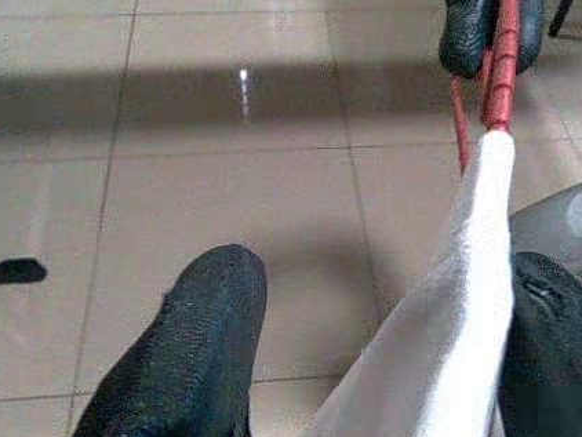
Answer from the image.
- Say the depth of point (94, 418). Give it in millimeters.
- Around 63 millimeters.
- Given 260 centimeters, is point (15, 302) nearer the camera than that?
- yep
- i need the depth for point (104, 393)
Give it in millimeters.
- Around 67 millimeters.
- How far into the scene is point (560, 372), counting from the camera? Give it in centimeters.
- It's roughly 6.6 centimeters from the lens.
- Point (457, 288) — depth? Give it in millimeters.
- Looks like 80 millimeters.
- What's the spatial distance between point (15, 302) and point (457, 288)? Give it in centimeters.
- ~112.8 centimeters
